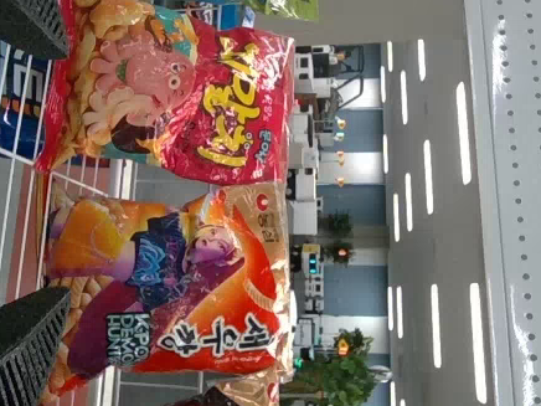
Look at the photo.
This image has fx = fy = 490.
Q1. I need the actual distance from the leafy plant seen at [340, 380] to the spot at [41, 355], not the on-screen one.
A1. The distance is about 6.619 m.

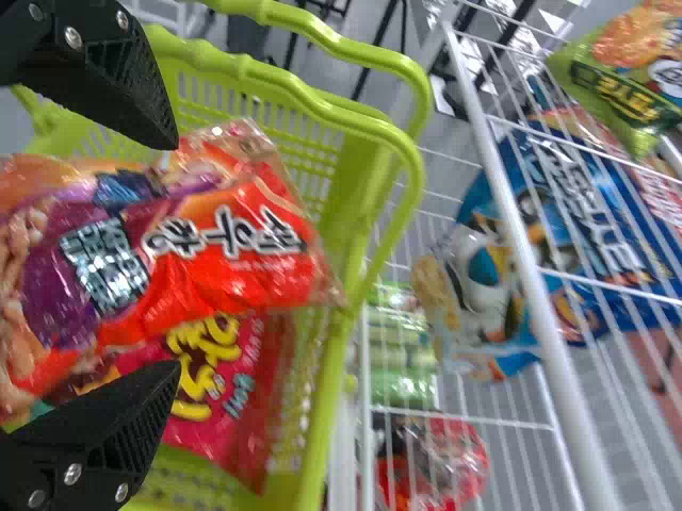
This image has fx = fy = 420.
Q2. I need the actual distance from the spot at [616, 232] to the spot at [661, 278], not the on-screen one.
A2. The distance is about 0.054 m.

